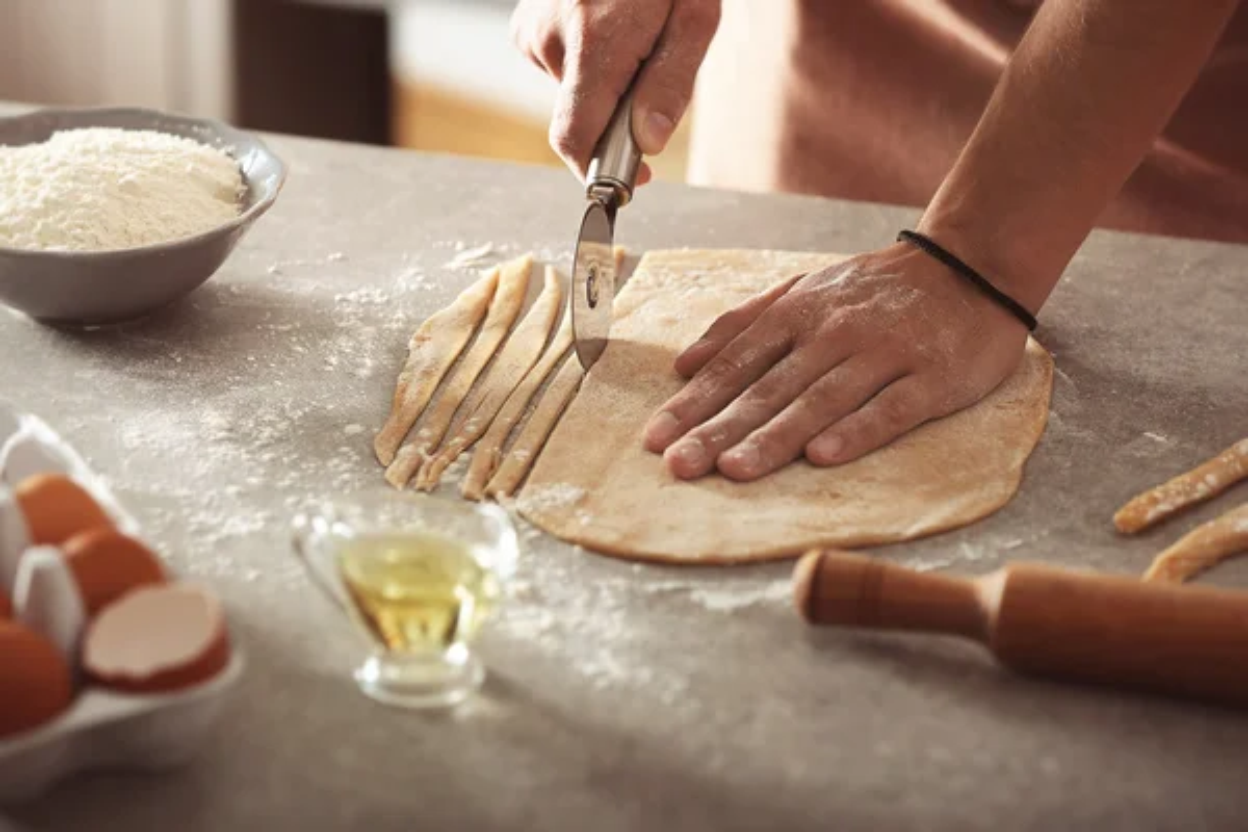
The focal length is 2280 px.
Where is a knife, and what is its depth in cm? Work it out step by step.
Location: (602, 234)
Opposite edges: (583, 367), (631, 90)
Span in pixels = √((631 − 583)² + (367 − 90)²) = 281 px
Physical span ≈ 12.9 cm
Distance = focal length × physical span ÷ span in pixels = 2280 × 12.9 ÷ 281 = 104.7 cm
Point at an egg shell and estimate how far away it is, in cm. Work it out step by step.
Location: (157, 639)
Opposite edges: (84, 656), (225, 627)
Span in pixels = √((225 − 84)² + (656 − 627)²) = 144 px
Physical span ≈ 4.8 cm
Distance = focal length × physical span ÷ span in pixels = 2280 × 4.8 ÷ 144 = 76.0 cm
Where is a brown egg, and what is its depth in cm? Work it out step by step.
Location: (109, 566)
Opposite edges: (65, 560), (163, 570)
Span in pixels = √((163 − 65)² + (570 − 560)²) = 99 px
Physical span ≈ 3.3 cm
Distance = focal length × physical span ÷ span in pixels = 2280 × 3.3 ÷ 99 = 76.0 cm
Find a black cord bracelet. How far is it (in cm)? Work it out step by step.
Location: (968, 275)
Opposite edges: (901, 231), (1034, 323)
Span in pixels = √((1034 − 901)² + (323 − 231)²) = 162 px
Physical span ≈ 7.5 cm
Distance = focal length × physical span ÷ span in pixels = 2280 × 7.5 ÷ 162 = 105.6 cm
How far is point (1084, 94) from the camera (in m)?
1.031
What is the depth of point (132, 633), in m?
0.759
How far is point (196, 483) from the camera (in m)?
0.940
